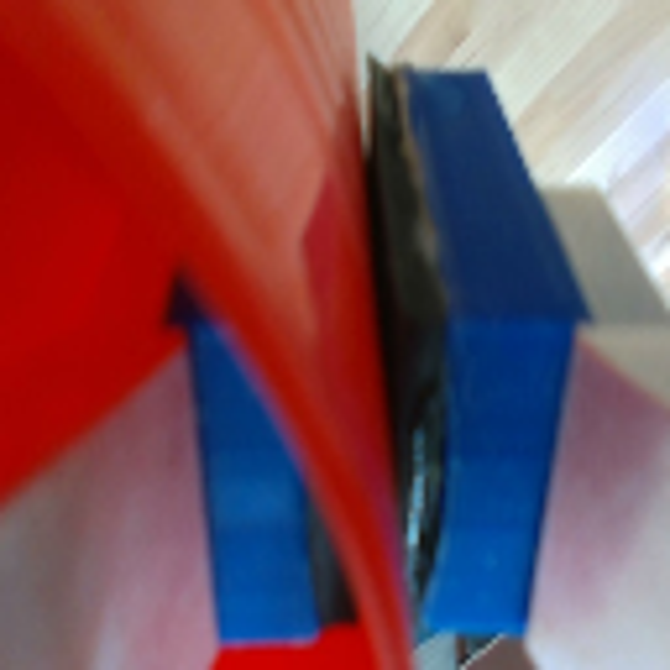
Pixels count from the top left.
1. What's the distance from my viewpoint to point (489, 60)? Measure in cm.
It's about 48.5 cm away.
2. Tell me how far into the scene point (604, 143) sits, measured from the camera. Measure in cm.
Approximately 53.0 cm.
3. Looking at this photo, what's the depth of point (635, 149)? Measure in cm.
Maybe 53.6 cm.
